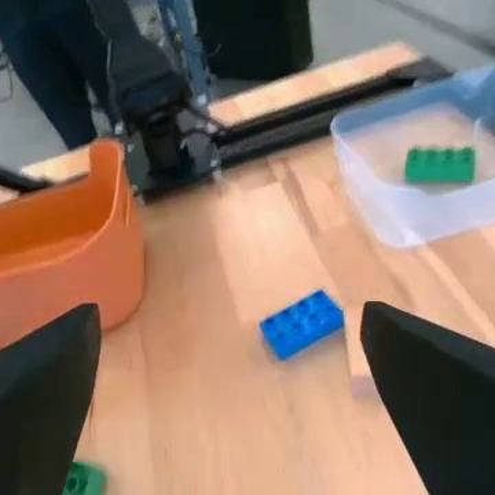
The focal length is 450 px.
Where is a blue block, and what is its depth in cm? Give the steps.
Position in the image: (310, 321)
Endpoints: (269, 343), (336, 305)
Size in the image = sqrt((336 - 269)^2 + (343 - 305)^2) = 77 px
Physical size ≈ 6.3 cm
Depth = focal length * physical size / size in the image = 450 * 6.3 / 77 = 36.8 cm
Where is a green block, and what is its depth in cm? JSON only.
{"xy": [437, 165], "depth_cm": 44.8}
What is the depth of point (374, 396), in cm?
32.5
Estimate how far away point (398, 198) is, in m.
0.376
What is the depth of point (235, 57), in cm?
235.2
